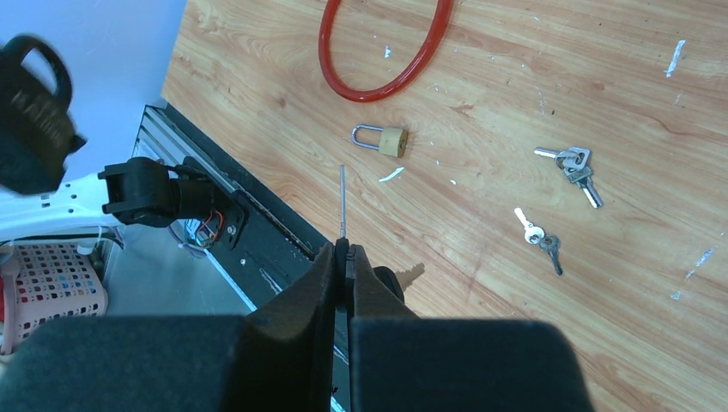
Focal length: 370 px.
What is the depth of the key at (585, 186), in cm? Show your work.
Actual size: about 3.4 cm
Edges: (577, 170), (596, 208)
Size in the image = sqrt((596 - 577)^2 + (208 - 170)^2) = 42 px
Distance = focal length * actual size / size in the image = 370 * 3.4 / 42 = 30.0 cm
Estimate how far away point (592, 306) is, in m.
0.29
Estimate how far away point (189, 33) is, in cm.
66.4
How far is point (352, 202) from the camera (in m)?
0.43
